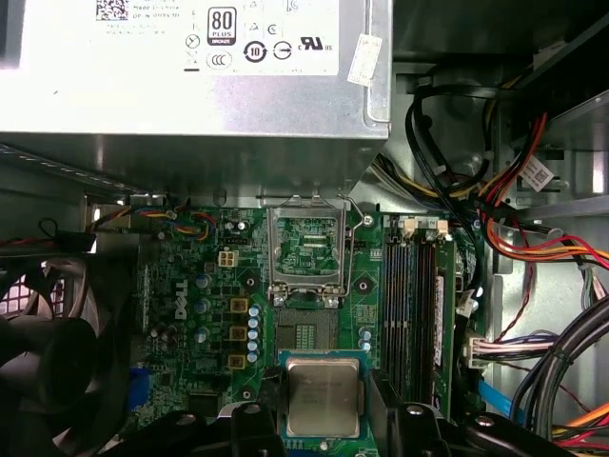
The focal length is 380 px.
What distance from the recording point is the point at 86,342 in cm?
16.3

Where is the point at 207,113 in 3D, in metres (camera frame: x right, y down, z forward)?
(-0.029, -0.036, 0.113)

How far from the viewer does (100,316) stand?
0.615 ft

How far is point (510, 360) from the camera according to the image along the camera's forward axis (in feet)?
0.678

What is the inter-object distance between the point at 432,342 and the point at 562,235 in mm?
98

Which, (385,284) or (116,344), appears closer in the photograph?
(116,344)

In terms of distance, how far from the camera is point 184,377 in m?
0.251

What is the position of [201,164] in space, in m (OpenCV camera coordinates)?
(-0.043, -0.028, 0.155)

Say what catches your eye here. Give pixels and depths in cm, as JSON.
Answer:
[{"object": "cpu", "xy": [324, 398], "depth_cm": 15.3}, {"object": "open socket", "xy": [304, 333], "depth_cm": 24.9}, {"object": "power supply", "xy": [191, 95], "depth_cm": 11.3}, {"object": "green motherboard", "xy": [220, 315], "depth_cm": 25.1}, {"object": "black fan", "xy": [48, 325], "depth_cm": 14.9}]

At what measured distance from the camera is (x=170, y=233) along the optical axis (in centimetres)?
25.4

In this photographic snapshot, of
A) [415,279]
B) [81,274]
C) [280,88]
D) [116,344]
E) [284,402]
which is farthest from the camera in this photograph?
[415,279]

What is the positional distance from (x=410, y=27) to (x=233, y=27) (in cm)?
14.0

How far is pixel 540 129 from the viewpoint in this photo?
20.5 centimetres

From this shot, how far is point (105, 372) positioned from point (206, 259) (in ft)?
0.293

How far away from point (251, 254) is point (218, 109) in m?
0.149

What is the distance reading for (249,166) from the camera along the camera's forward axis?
15.7 centimetres

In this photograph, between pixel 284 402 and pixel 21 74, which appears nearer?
pixel 21 74

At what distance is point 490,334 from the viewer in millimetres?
256
